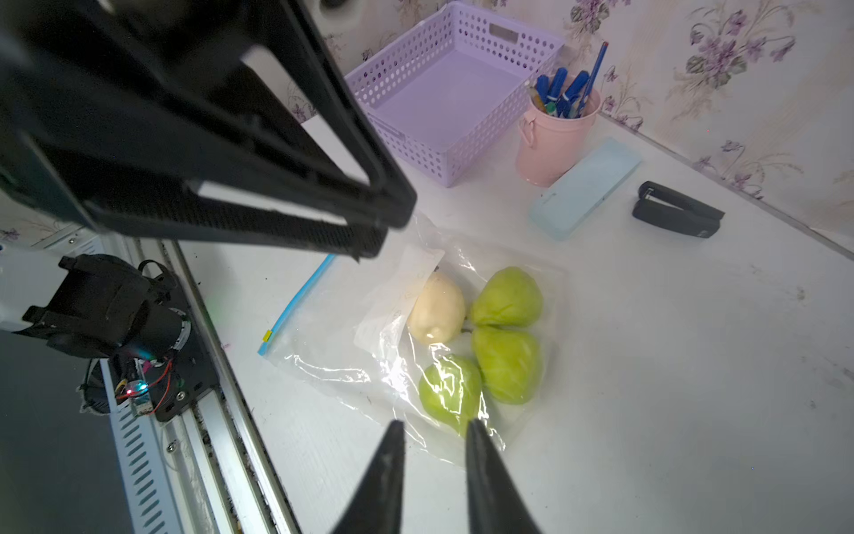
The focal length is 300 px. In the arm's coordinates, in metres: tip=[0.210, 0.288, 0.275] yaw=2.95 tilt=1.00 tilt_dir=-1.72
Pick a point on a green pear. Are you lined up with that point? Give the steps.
Green pear: at (508, 305)
Going straight down, the gripper lands at: (446, 449)
Error right in the image ≈ 0.073 m
Error up in the image ≈ 0.132 m
Image right, in the arm's axes = (cos(yaw), sin(yaw)) = (cos(2.95), sin(2.95)) = (-0.982, 0.190)
Image up, in the arm's axes = (-sin(yaw), cos(yaw)) = (-0.190, -0.982)
Move = error right × image right + error up × image up = 0.073 × (-0.982, 0.190) + 0.132 × (-0.190, -0.982) = (-0.097, -0.116) m
Target = tip + move = (0.210, 0.288) + (-0.097, -0.116) = (0.113, 0.172) m
Distance to move = √((-0.097)² + (-0.116)²) = 0.151 m
Lined up (within 0.02 m)? 0.151 ≥ 0.02, so no
